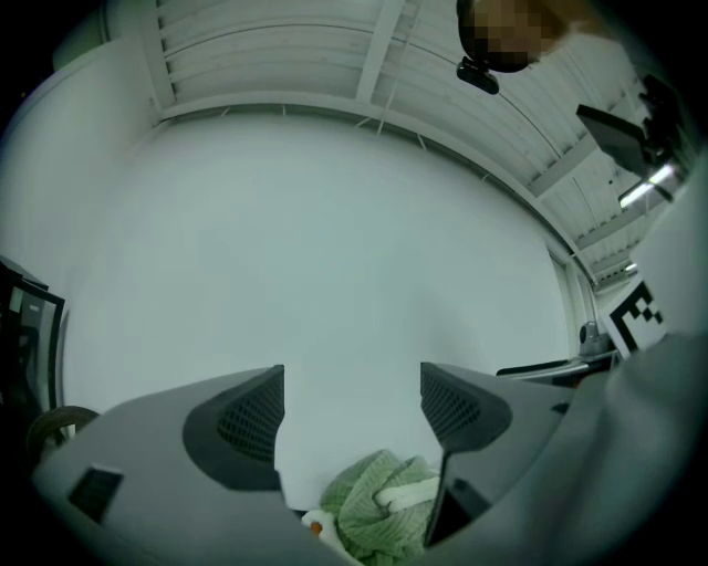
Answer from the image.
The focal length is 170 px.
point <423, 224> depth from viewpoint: 79.0 centimetres
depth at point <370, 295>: 60.3 centimetres
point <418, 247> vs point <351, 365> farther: Point <418, 247>
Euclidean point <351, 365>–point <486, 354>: 62.6 centimetres
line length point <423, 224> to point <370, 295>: 48.9 centimetres
